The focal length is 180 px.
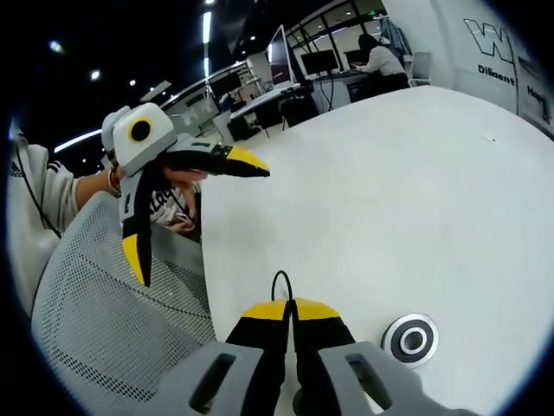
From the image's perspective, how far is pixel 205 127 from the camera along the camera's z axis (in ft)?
13.715

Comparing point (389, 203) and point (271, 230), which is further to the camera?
point (271, 230)

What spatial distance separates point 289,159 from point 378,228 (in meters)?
0.240

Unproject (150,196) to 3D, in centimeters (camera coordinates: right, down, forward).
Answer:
(-15.9, -2.0, 17.4)

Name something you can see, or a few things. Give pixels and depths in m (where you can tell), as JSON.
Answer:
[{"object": "wheel", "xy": [410, 338], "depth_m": 0.076}, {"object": "ring", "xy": [275, 282]}]

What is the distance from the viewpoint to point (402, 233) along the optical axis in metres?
0.155

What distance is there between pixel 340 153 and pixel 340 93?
188.9 cm

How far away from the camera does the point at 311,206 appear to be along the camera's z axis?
233mm

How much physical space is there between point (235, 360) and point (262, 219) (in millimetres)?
208

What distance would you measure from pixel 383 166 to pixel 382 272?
16.6 cm

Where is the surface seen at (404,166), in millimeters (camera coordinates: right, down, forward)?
(175, -68, 220)

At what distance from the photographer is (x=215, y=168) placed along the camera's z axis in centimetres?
18.8

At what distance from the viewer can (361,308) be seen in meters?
0.124

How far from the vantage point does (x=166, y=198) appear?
0.864m

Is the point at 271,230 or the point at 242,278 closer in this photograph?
the point at 242,278

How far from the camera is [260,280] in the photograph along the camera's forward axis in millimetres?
181

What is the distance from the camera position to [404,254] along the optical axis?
0.457 ft

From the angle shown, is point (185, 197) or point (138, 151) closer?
point (138, 151)
